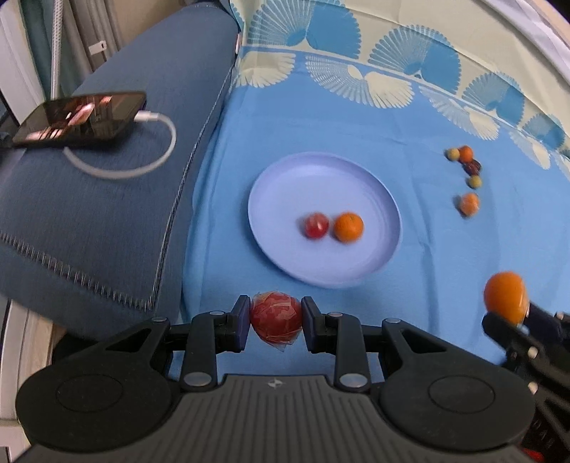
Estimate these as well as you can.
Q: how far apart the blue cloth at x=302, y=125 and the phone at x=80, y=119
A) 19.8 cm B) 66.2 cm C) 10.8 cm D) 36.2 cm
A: D
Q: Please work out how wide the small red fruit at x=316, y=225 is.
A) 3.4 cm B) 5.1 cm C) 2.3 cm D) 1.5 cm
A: A
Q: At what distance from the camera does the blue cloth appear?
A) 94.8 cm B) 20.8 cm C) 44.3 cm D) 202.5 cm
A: C
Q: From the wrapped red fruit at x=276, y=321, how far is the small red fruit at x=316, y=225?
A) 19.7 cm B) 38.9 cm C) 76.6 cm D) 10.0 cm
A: A
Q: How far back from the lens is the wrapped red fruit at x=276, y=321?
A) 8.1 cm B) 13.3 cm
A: B
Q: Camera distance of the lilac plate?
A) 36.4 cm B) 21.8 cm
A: A
